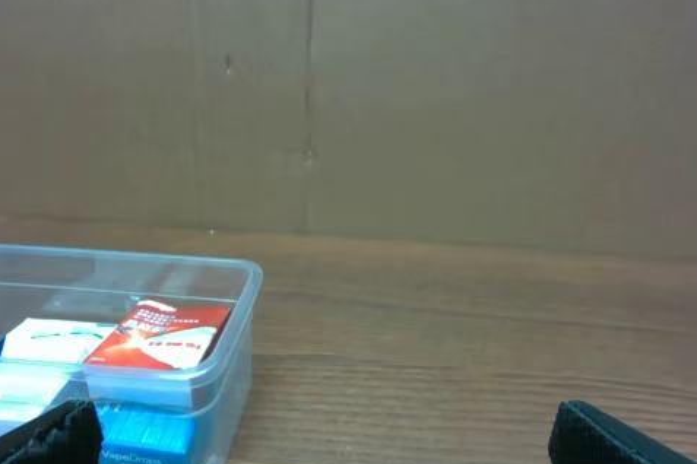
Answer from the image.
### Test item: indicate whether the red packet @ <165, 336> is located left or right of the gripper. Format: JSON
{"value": "left"}

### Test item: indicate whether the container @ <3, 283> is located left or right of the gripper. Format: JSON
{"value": "left"}

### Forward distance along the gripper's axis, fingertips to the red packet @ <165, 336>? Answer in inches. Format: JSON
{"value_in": 7.6}

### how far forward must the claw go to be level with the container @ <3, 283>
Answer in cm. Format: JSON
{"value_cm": 26.3}

